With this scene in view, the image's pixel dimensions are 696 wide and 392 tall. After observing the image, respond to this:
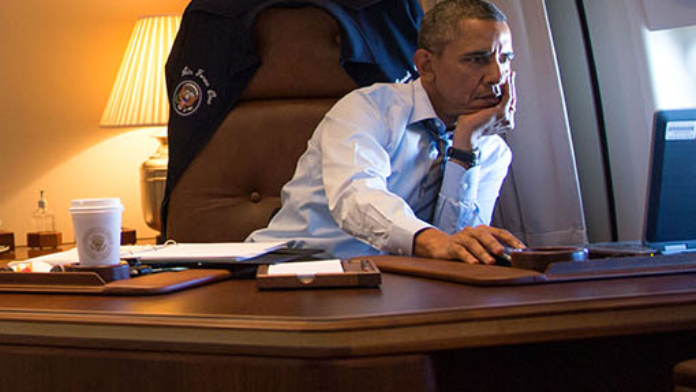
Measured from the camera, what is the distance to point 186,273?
1367 millimetres

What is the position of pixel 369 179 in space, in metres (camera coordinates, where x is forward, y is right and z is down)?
(2.06, 0.04, -0.03)

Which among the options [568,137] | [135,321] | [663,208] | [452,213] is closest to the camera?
[135,321]

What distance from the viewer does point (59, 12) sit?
3551mm

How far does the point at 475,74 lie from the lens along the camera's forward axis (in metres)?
2.29

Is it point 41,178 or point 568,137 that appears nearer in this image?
point 568,137

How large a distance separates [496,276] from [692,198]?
1.41ft

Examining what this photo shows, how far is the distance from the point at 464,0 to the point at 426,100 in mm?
256

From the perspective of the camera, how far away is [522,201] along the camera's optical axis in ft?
9.28

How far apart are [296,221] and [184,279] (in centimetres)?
111

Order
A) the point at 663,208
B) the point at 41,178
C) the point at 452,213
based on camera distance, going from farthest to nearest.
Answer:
the point at 41,178 → the point at 452,213 → the point at 663,208

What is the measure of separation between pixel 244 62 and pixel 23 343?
1606 mm

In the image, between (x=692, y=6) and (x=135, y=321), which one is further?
(x=692, y=6)

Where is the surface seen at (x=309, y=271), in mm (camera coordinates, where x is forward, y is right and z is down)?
(1267, -51, 97)

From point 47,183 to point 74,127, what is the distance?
0.76ft

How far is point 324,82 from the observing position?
2.58 metres

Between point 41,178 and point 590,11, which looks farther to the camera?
point 41,178

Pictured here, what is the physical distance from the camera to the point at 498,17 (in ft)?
7.57

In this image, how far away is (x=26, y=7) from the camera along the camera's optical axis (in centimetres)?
352

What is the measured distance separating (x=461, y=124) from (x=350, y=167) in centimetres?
36

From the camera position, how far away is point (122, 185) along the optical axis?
143 inches

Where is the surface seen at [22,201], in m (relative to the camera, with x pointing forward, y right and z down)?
(3.57, -1.22, 0.02)

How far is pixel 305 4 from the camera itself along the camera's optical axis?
8.49ft
